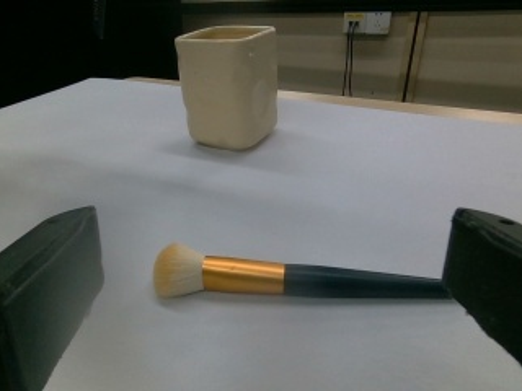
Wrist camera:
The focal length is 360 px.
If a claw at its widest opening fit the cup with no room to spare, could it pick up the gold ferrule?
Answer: yes
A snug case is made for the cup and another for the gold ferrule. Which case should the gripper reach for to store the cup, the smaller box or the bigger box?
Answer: the bigger box
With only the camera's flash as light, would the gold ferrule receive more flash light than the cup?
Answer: yes
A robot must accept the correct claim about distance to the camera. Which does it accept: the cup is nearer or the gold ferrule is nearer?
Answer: the gold ferrule is nearer
